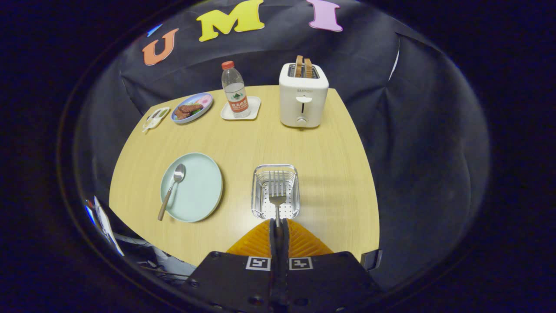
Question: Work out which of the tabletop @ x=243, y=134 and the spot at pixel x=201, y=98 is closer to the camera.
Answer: The tabletop @ x=243, y=134

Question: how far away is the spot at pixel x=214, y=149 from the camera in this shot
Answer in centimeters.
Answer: 37.5 centimetres

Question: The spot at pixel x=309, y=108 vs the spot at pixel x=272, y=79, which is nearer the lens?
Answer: The spot at pixel x=309, y=108

